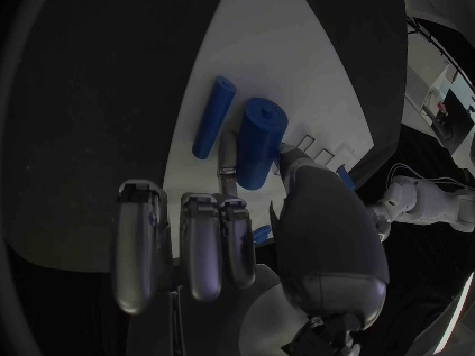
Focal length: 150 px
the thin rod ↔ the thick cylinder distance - 0.032 m
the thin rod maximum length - 0.049 m
